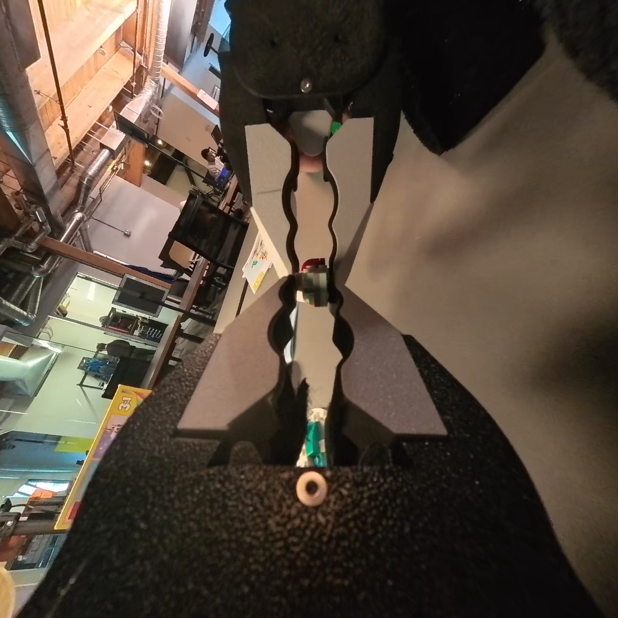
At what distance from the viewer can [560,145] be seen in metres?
0.14

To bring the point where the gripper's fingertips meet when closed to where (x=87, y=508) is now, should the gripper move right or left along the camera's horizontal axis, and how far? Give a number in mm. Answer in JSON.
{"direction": "left", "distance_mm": 43}

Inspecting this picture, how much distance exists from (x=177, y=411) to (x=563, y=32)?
21.8cm

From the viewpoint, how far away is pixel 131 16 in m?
4.73

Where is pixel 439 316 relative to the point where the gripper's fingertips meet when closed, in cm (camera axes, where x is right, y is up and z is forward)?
(8.1, -2.0, 0.9)

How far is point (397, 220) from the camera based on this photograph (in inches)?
9.04

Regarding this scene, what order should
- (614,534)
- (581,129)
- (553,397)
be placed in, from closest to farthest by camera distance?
1. (614,534)
2. (553,397)
3. (581,129)

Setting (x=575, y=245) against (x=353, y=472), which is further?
(x=575, y=245)

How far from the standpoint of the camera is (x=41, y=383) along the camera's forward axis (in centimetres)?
487.0

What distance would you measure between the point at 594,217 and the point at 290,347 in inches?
10.04

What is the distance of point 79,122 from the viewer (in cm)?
462.1

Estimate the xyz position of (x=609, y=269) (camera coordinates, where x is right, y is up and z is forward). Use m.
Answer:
(0.124, 0.016, 0.107)

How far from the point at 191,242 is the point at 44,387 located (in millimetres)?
5300

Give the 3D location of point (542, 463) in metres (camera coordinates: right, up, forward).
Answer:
(0.091, -0.061, 0.102)

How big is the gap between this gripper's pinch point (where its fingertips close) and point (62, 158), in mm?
6456

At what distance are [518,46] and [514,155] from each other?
74 mm

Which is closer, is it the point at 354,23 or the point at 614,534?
the point at 614,534

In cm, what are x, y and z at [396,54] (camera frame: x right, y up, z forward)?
(4.2, 12.2, 12.4)

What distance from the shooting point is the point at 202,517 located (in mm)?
46

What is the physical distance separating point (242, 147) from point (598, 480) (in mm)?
207

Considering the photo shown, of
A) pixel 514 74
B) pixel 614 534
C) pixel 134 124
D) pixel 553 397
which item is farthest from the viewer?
pixel 134 124

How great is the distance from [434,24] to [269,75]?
11.9 centimetres

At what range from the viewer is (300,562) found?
4.1cm

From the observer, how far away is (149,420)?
6.5cm

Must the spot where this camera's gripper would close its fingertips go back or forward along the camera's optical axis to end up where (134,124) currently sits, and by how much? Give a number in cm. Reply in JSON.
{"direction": "forward", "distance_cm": 250.4}

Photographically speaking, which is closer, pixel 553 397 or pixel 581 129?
pixel 553 397

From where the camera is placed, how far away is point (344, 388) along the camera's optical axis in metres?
0.07
